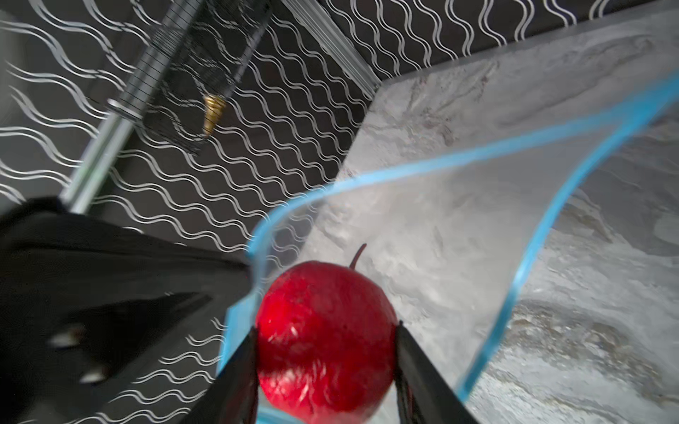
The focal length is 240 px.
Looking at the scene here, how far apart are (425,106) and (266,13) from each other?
0.313 m

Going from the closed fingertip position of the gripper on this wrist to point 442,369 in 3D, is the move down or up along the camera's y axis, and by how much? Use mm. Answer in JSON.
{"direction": "down", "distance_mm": 119}

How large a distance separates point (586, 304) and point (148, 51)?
62.1 cm

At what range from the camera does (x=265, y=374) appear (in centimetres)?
8.1

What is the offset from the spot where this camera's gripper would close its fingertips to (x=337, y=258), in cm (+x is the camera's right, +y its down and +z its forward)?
(2.0, 4.5, 36.3)

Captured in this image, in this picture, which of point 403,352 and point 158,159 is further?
point 158,159

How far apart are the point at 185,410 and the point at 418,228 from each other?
0.641 m

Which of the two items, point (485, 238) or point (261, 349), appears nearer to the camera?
point (261, 349)

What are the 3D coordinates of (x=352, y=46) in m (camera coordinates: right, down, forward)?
(0.059, -0.355, 0.565)

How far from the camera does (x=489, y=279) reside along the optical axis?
263mm

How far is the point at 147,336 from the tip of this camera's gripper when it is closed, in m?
0.080

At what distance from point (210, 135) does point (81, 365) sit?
0.445 meters

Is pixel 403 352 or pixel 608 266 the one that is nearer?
pixel 403 352

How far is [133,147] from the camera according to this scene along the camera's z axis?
0.407 meters

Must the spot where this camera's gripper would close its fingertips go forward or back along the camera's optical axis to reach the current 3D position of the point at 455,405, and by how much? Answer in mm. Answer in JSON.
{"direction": "back", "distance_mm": 35}

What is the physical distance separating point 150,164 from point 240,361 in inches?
18.52

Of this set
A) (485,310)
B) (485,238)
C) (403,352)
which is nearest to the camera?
(403,352)

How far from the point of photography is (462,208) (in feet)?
1.035

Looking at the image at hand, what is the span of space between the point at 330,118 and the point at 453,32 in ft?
0.981

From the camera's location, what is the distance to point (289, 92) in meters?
0.541

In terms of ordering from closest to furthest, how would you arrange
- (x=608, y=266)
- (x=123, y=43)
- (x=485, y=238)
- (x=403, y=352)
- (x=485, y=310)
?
(x=403, y=352) → (x=608, y=266) → (x=485, y=310) → (x=485, y=238) → (x=123, y=43)

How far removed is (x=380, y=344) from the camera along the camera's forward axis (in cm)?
8.2

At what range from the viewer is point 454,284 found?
0.287 m

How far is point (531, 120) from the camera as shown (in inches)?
11.64

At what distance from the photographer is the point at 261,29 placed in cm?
40.1

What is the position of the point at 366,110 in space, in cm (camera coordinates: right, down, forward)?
(10.9, -25.0, 66.7)

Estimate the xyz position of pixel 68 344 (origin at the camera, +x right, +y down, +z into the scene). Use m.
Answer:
(-0.092, 0.047, 0.084)
